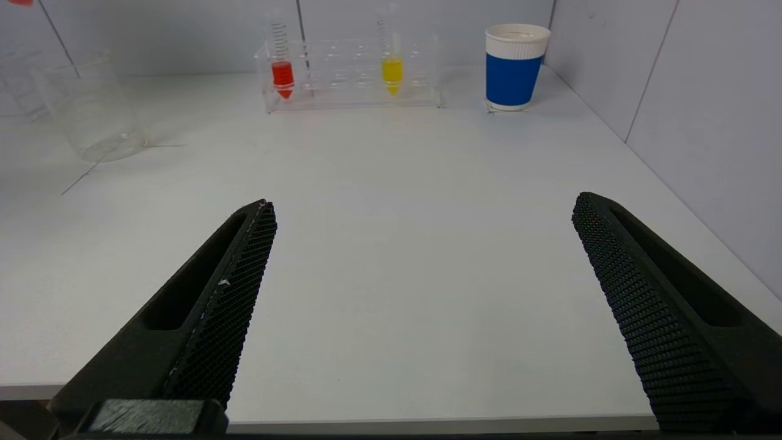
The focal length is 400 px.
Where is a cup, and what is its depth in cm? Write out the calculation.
Location: (517, 41)
Endpoints: (486, 67), (539, 67)
Span in pixels = 539 - 486 = 53 px
Physical span ~ 6.3 cm
Depth = focal length * physical span / span in pixels = 400 * 6.3 / 53 = 47.5 cm
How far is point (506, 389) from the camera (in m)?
0.222
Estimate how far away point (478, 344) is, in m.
0.246
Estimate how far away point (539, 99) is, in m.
0.542
